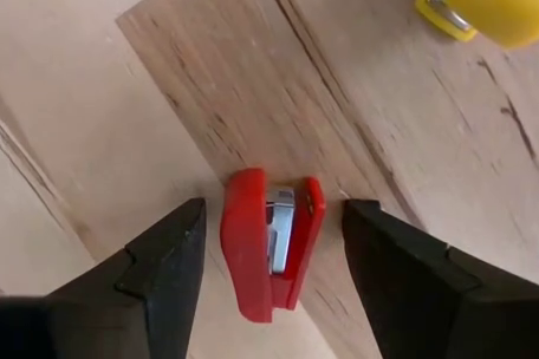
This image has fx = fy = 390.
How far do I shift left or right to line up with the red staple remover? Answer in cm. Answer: 0.3cm to the left
